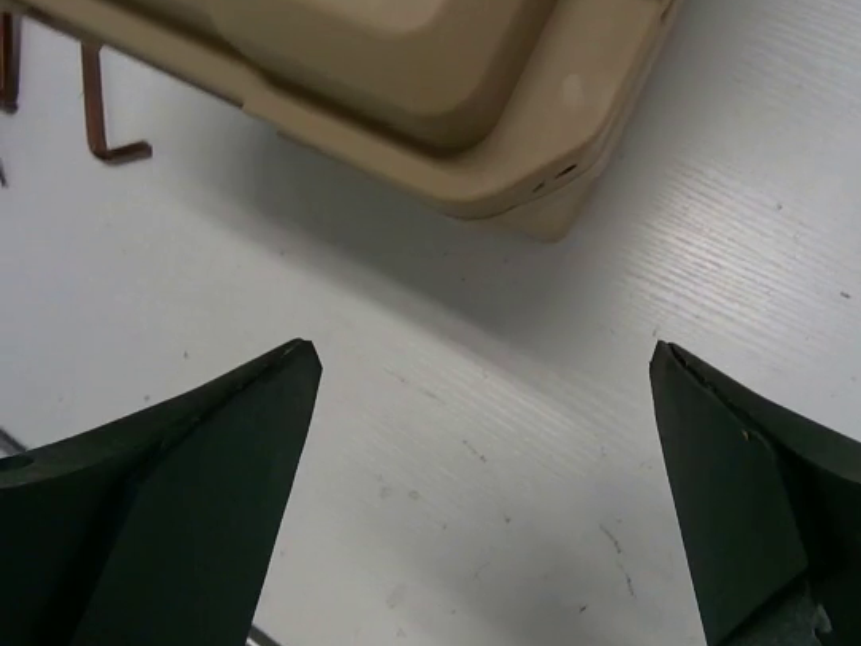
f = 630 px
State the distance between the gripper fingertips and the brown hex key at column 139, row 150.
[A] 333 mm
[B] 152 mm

[A]

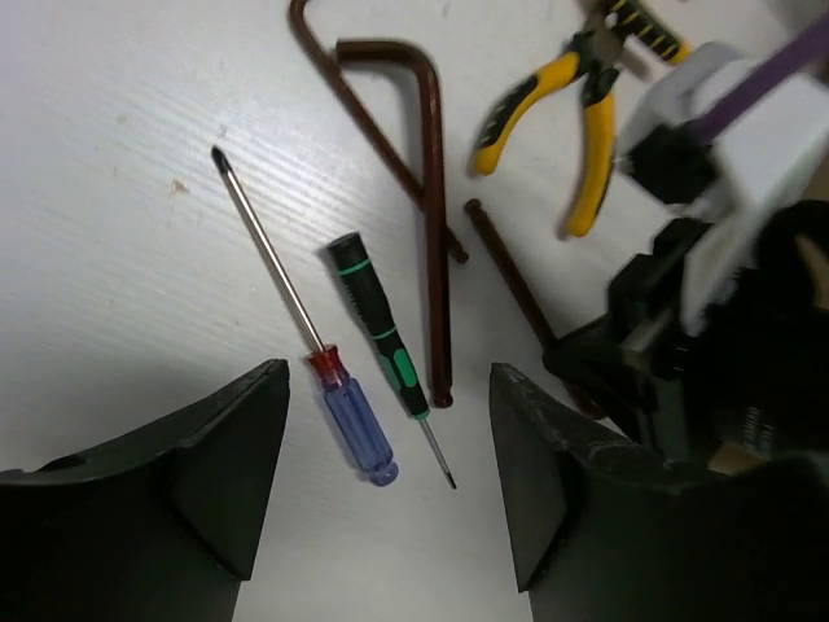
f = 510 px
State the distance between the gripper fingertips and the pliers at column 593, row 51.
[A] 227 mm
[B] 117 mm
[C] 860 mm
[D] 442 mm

[A]

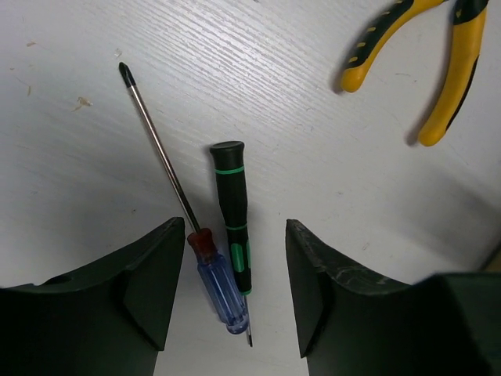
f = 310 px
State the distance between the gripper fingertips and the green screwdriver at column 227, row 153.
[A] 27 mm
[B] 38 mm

[B]

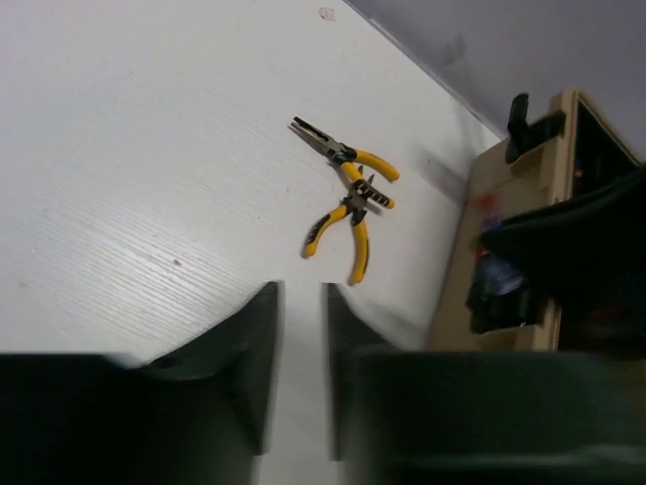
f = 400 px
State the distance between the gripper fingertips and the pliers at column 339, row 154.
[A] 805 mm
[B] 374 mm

[B]

